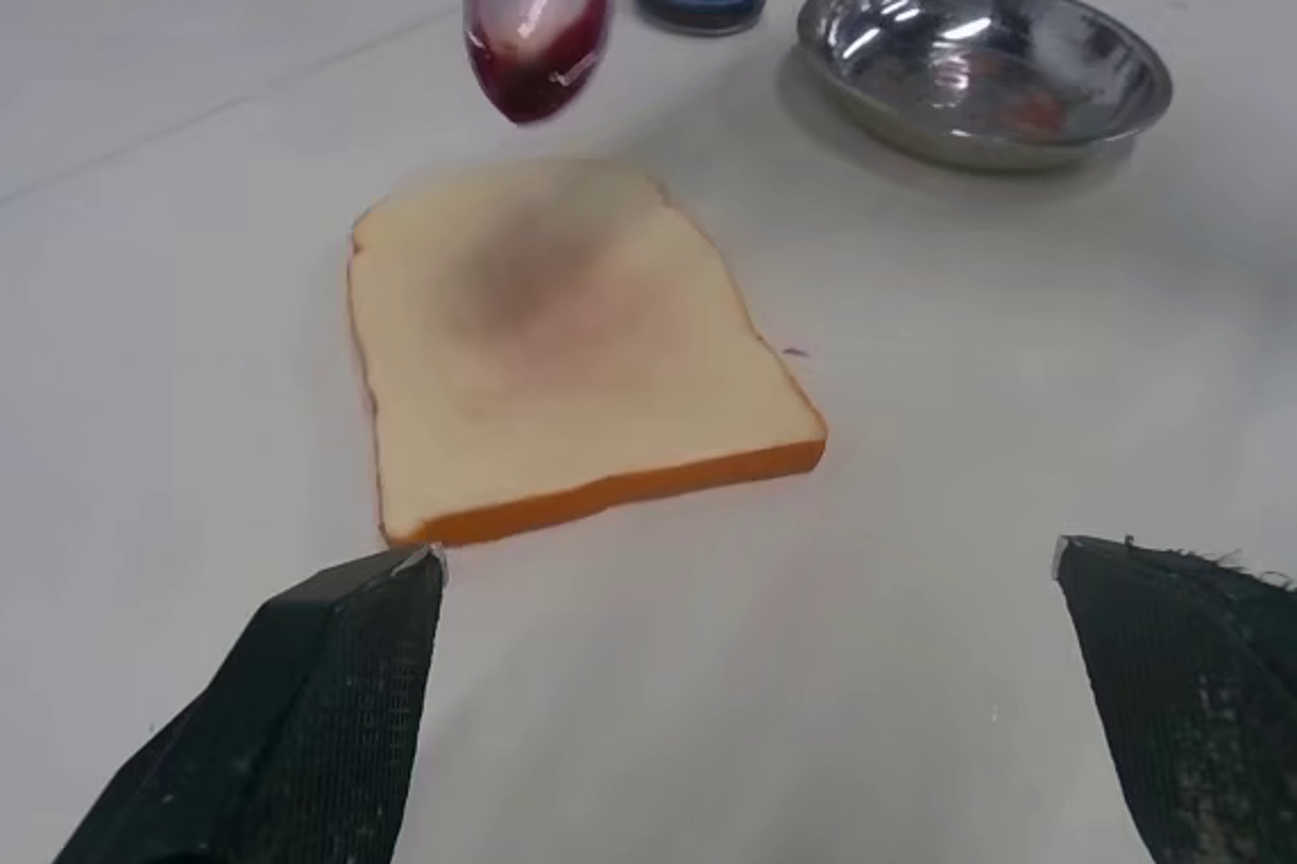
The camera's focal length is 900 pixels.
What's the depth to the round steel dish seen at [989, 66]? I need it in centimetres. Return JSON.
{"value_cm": 36.2}
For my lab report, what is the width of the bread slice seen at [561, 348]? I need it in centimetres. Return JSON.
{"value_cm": 10.1}
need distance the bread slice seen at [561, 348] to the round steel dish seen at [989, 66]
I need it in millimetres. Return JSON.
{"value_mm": 249}
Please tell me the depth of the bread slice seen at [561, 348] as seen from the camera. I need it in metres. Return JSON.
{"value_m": 0.227}
